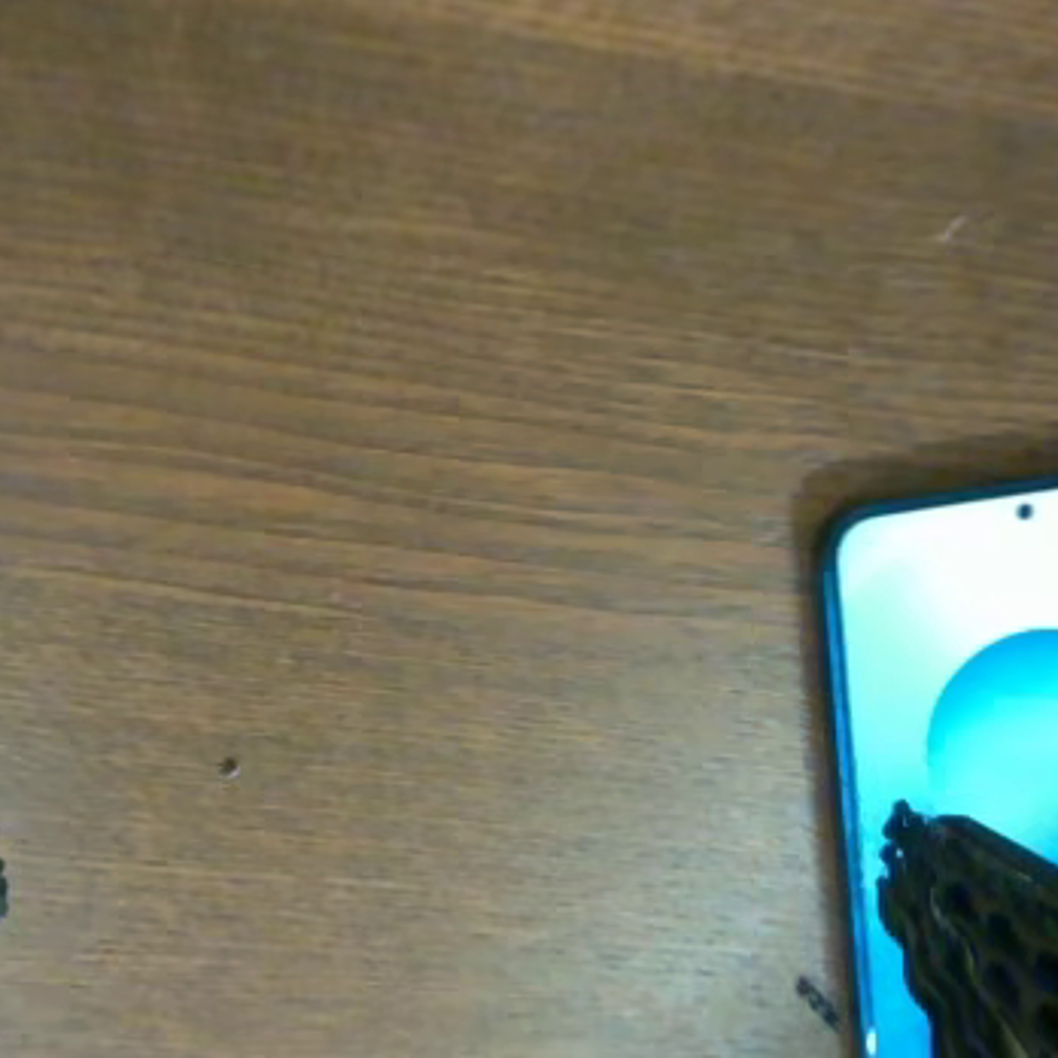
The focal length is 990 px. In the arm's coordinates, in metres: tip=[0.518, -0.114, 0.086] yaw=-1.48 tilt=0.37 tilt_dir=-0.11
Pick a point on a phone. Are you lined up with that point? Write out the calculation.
Phone: pixel (1023, 597)
Where the gripper would land: (419, 643)
Error right in the image ≈ 0.112 m
Error up in the image ≈ 0.010 m
Image right, in the arm's axes = (cos(yaw), sin(yaw)) = (cos(-1.48), sin(-1.48)) = (0.091, -0.996)
Image up, in the arm's axes = (-sin(yaw), cos(yaw)) = (0.996, 0.091)
Move = error right × image right + error up × image up = 0.112 × (0.091, -0.996) + 0.010 × (0.996, 0.091) = (0.020, -0.111) m
Goal = tip + move = (0.518, -0.114) + (0.020, -0.111) = (0.538, -0.225) m
Distance to move = √(0.020² + (-0.111)²) = 0.113 m
Lined up (within 0.02 m)? 0.113 ≥ 0.02, so no
